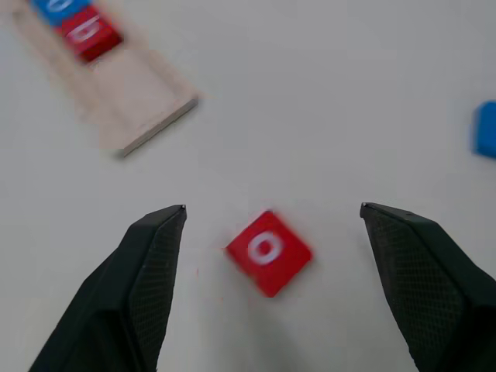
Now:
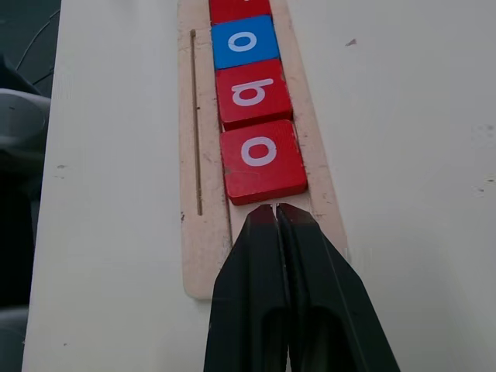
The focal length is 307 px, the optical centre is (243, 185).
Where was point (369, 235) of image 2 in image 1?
[215, 88]
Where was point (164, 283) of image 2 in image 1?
[83, 154]
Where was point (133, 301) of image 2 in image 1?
[63, 173]
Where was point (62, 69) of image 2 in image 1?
out of view
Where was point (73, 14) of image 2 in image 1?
out of view
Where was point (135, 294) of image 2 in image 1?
[63, 169]
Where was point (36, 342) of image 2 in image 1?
out of view
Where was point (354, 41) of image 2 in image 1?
out of view
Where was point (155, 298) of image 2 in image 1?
[79, 166]
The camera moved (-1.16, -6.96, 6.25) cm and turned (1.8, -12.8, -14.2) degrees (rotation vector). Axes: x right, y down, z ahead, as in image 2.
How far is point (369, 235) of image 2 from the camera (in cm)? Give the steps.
Match in image 1: (215, 88)
Lens distortion: small
Without the rotation = (215, 88) rotated by (-1.8, 12.8, 14.2) degrees = (307, 102)
Parallax in y = 102 − 235 = -133 px
Pixels from centre = 102 − 185 = -83 px
Depth = (focal length × move down − pixels from centre × move ahead) ÷ parallax = (307 × (-6.96) − (-83) × 6.25) ÷ (-133) = (-2136.72 − (-518.75)) ÷ (-133) = -1617.97 ÷ (-133) = 12.2 cm
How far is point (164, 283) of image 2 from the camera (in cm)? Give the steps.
Match in image 1: (83, 154)
Lens distortion: small
Without the rotation = (83, 154) rotated by (-1.8, 12.8, 14.2) degrees = (172, 139)
Parallax in y = 139 − 283 = -144 px
Pixels from centre = 139 − 185 = -46 px
Depth = (focal length × move down − pixels from centre × move ahead) ÷ parallax = (307 × (-6.96) − (-46) × 6.25) ÷ (-144) = (-2136.72 − (-287.5)) ÷ (-144) = -1849.22 ÷ (-144) = 12.8 cm
